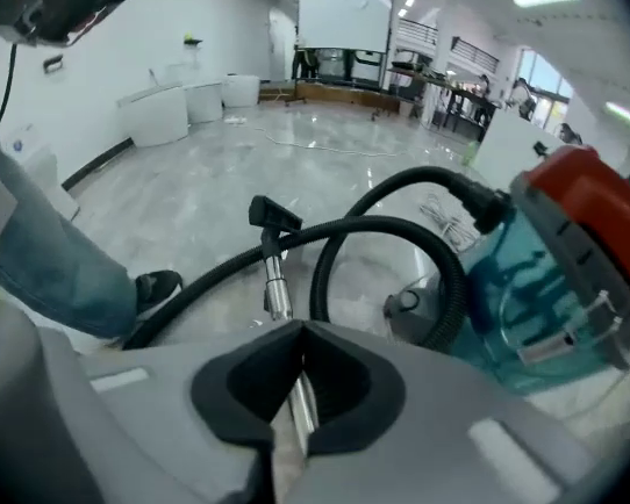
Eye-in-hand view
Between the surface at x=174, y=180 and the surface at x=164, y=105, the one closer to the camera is the surface at x=174, y=180.
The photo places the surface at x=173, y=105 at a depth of 33.1 inches.
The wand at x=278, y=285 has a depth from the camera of 9.9 inches.
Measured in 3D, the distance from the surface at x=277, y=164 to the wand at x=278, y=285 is 28.6 inches.
